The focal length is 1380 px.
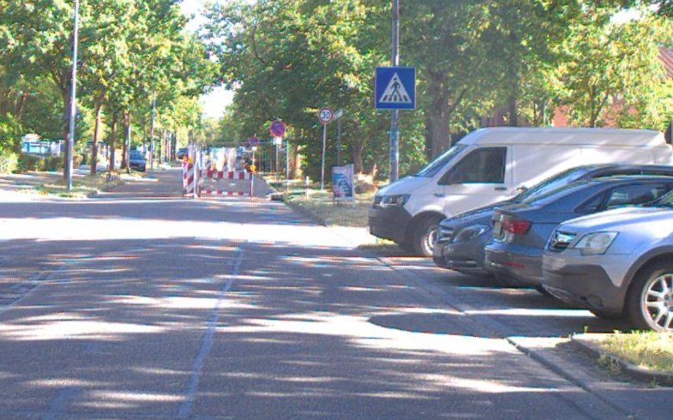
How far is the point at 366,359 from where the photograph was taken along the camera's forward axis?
10615 millimetres

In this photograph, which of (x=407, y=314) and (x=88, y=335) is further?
(x=407, y=314)

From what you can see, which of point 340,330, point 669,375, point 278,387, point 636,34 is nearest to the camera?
point 278,387

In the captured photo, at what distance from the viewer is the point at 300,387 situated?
9.18 m

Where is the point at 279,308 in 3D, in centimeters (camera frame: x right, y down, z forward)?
(-58, 94, 1402)

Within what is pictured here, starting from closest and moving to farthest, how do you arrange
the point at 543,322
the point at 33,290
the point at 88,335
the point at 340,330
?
1. the point at 88,335
2. the point at 340,330
3. the point at 543,322
4. the point at 33,290

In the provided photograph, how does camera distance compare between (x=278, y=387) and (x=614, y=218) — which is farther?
(x=614, y=218)

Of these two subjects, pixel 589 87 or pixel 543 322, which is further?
pixel 589 87

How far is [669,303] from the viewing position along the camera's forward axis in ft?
42.4

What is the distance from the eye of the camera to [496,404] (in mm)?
8979

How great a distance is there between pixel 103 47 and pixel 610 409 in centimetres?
5023

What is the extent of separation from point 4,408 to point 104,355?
216 cm

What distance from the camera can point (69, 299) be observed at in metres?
14.3

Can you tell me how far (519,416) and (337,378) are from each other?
62.1 inches

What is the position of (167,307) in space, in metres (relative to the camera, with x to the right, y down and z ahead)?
(-1.66, 0.92, 13.56)

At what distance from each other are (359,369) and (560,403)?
166 cm

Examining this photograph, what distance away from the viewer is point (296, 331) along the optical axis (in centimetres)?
1227

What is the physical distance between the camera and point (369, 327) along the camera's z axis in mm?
12828

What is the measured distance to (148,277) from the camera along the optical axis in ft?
55.2

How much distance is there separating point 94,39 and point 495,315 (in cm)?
4525

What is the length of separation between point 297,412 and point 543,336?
463cm

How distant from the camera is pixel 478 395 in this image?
9221mm

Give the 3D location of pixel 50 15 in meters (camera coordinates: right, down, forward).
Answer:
(-12.20, -7.93, 58.24)
